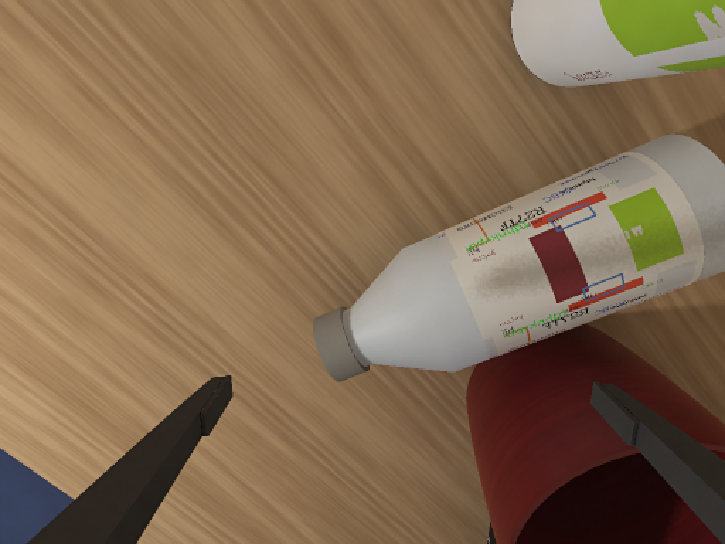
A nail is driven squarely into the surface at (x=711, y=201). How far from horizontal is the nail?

around 69 degrees

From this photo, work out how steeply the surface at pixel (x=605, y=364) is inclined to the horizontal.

around 87 degrees

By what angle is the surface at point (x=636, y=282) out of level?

around 16 degrees

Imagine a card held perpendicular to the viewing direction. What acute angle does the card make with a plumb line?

around 70 degrees

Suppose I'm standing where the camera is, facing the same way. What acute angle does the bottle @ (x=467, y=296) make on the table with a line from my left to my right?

around 25 degrees

